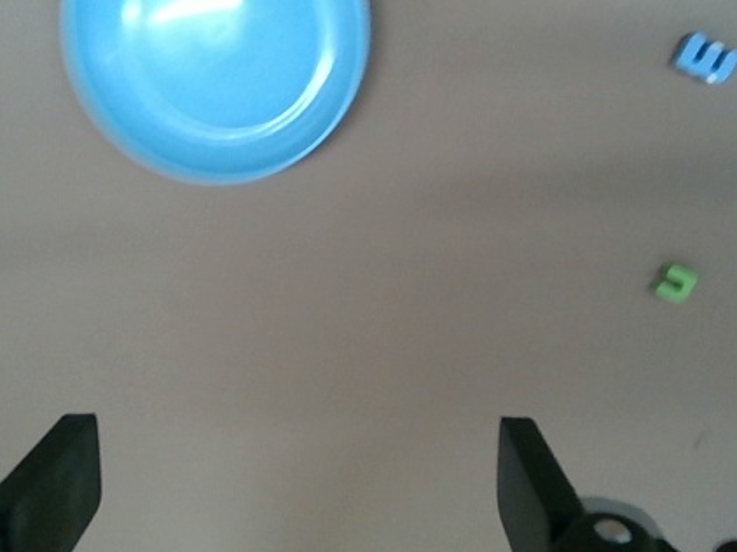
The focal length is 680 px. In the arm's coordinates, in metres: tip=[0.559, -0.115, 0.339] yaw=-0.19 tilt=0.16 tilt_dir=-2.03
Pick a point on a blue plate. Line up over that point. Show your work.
Blue plate: at (215, 27)
Going straight down, the gripper lands at: (345, 172)
Offset right in the image ≈ -0.086 m
Offset up in the image ≈ 0.104 m
Image right, in the arm's axes = (cos(yaw), sin(yaw)) = (cos(-0.19), sin(-0.19)) = (0.982, -0.189)
Image up, in the arm's axes = (-sin(yaw), cos(yaw)) = (0.189, 0.982)
Move = offset right × image right + offset up × image up = -0.086 × (0.982, -0.189) + 0.104 × (0.189, 0.982) = (-0.065, 0.118) m
New position = tip + move = (0.559, -0.115) + (-0.065, 0.118) = (0.494, 0.003) m
Length of the move = √((-0.065)² + 0.118²) = 0.135 m
Lined up before the move (within 0.02 m)? 0.135 ≥ 0.02, so no
